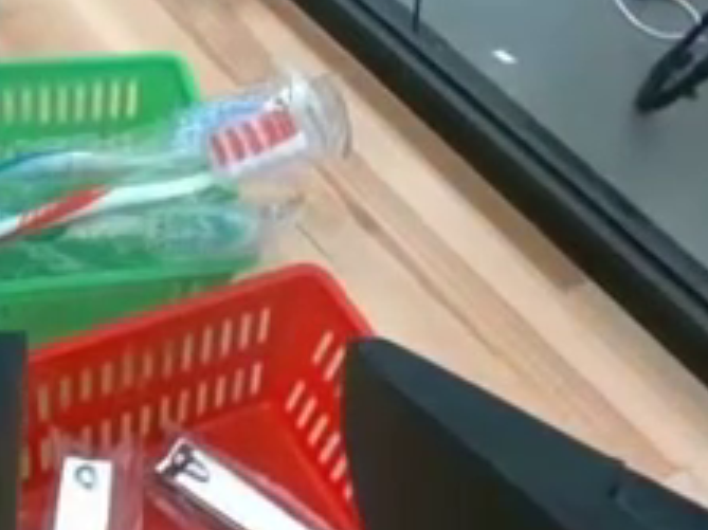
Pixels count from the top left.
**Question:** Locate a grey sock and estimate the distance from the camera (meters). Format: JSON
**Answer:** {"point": null, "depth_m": null}

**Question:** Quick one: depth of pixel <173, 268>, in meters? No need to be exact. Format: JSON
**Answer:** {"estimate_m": 0.32}

